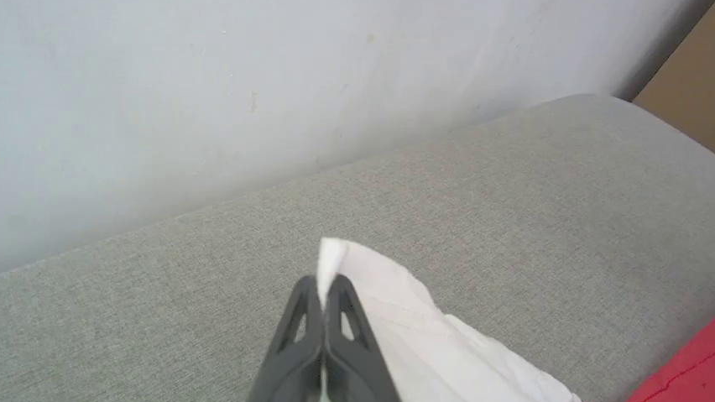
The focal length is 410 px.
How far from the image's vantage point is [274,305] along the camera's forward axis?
223 millimetres

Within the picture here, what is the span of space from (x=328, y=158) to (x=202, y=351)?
0.350m

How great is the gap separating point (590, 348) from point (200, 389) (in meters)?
0.220

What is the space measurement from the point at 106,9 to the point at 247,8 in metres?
0.099

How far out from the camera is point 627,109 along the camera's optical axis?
555 millimetres

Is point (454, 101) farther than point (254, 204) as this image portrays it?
Yes

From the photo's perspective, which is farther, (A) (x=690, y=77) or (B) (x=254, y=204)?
(A) (x=690, y=77)

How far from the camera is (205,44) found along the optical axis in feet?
1.034

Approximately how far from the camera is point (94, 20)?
25.6cm

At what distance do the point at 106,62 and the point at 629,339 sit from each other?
15.26 inches

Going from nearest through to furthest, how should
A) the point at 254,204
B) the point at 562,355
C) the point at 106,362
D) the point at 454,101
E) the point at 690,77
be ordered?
1. the point at 106,362
2. the point at 562,355
3. the point at 254,204
4. the point at 454,101
5. the point at 690,77

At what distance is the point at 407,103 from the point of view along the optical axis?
0.544 metres

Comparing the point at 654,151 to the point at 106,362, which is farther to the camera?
the point at 654,151

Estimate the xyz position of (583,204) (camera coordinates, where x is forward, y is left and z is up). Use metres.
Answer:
(0.357, -0.190, -0.003)

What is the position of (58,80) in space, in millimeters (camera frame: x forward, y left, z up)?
(267, 199, 81)

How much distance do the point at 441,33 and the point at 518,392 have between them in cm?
40.3

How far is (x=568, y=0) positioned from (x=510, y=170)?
38.0cm

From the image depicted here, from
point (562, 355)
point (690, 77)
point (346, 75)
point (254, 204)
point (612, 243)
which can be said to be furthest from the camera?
point (690, 77)

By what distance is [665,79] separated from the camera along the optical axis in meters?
0.987

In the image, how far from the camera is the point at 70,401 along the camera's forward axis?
0.169 meters

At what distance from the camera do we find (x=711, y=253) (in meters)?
0.351

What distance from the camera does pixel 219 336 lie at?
0.205m

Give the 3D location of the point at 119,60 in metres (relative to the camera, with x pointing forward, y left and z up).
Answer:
(0.284, 0.165, 0.098)
